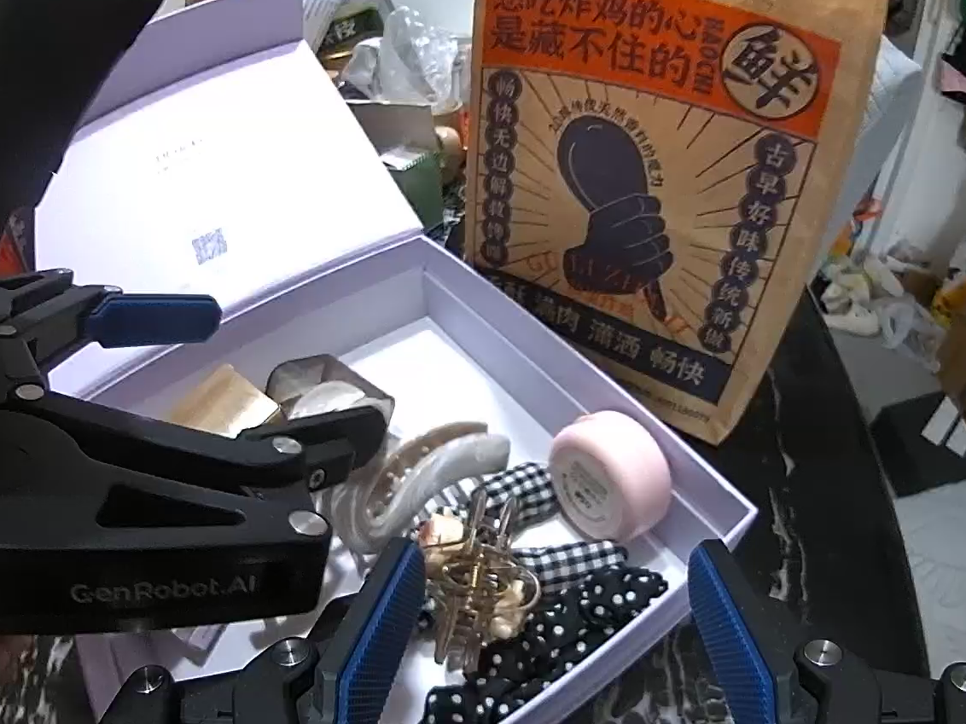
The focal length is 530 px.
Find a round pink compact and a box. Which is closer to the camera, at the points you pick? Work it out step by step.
Round pink compact: at (612, 477), depth ≈ 18.1 cm
Box: at (218, 130), depth ≈ 24.4 cm
Compare the depths: 18.1 < 24.4
Closer to the camera: round pink compact
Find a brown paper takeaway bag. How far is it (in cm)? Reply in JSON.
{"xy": [674, 61], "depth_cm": 15.1}
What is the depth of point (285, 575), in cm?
8.1
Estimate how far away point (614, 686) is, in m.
0.17
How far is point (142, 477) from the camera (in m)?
0.07
